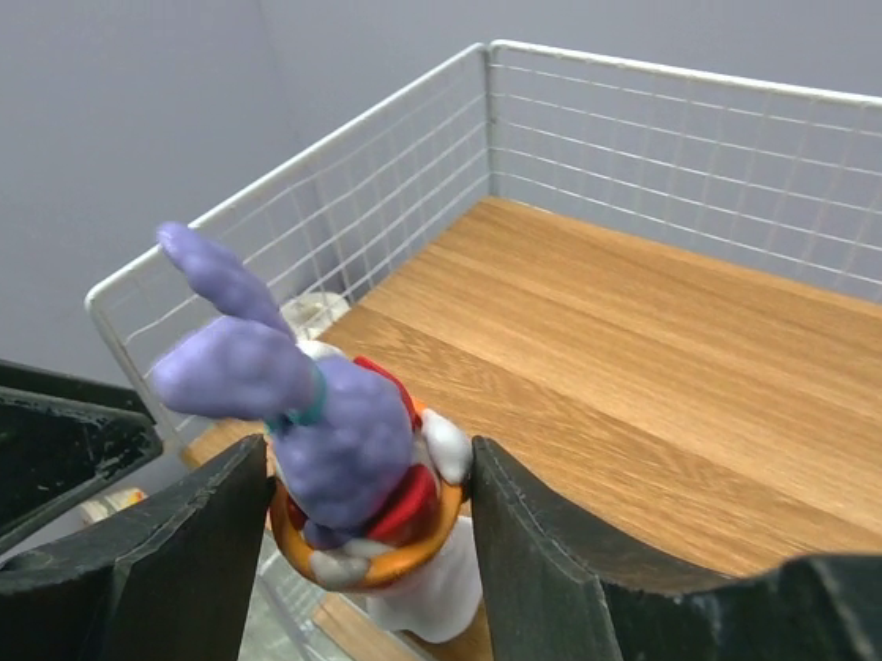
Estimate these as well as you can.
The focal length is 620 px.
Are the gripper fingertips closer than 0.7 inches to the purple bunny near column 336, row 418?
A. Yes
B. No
B
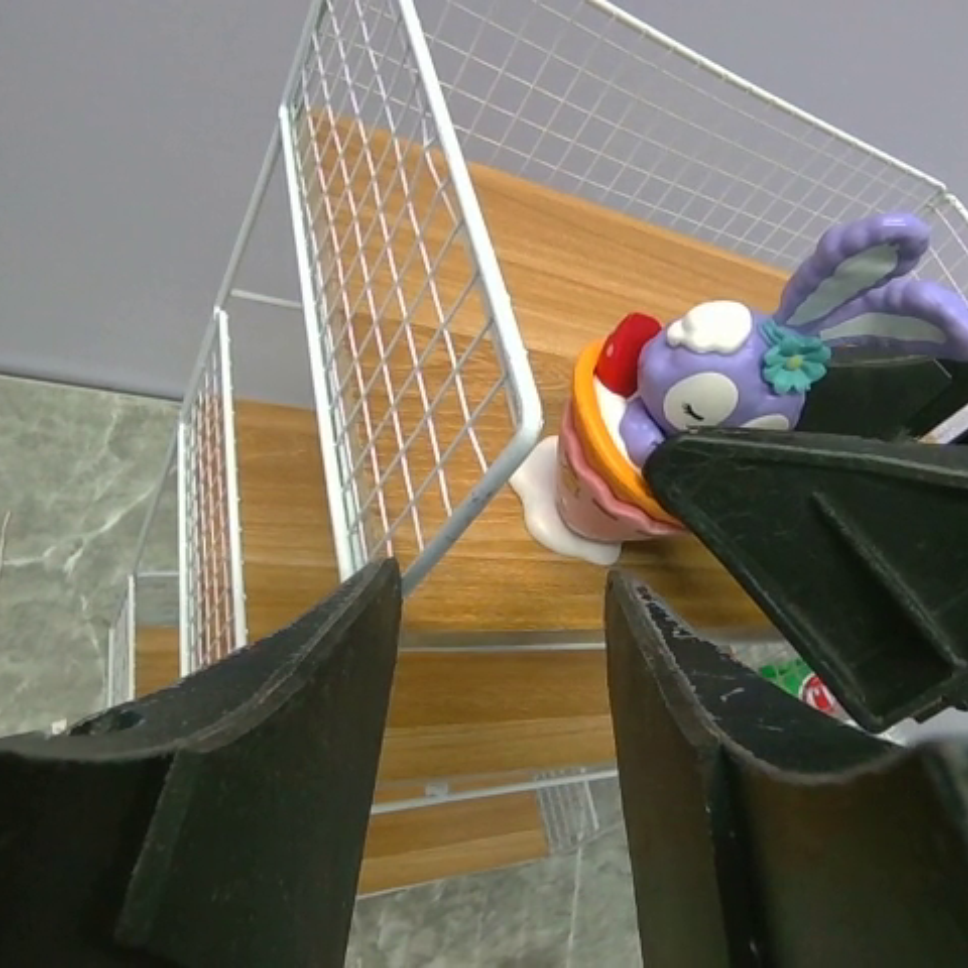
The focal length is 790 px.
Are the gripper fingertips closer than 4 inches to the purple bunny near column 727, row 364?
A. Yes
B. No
A
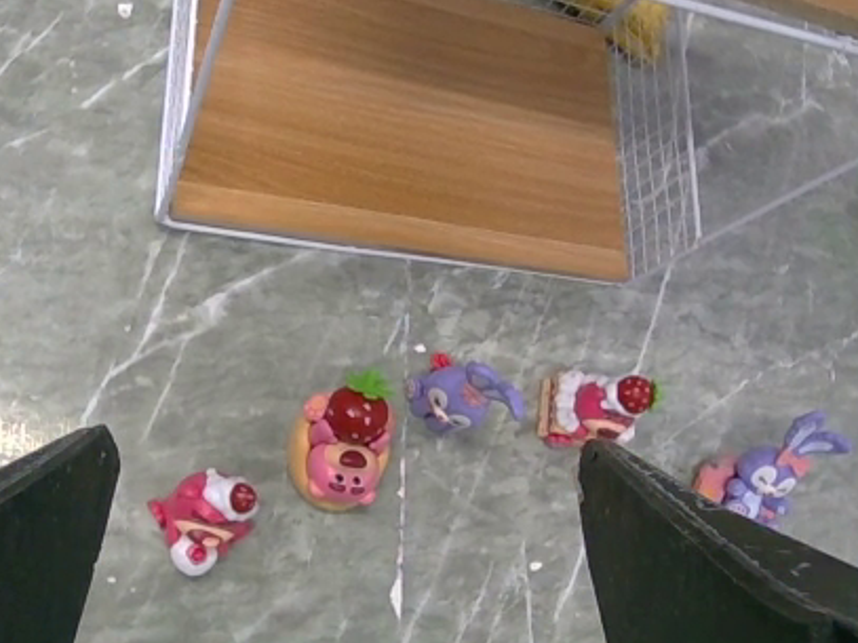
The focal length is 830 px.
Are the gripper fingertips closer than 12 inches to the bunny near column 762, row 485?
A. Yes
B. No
B
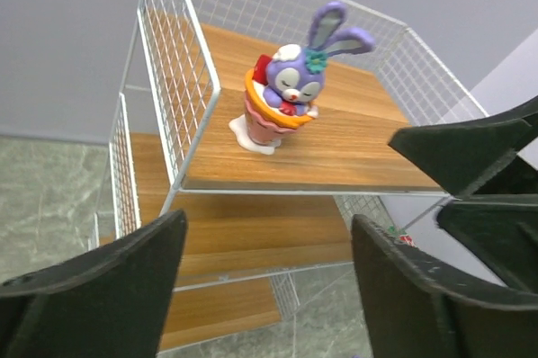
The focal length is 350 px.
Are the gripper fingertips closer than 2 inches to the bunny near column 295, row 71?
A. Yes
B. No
B
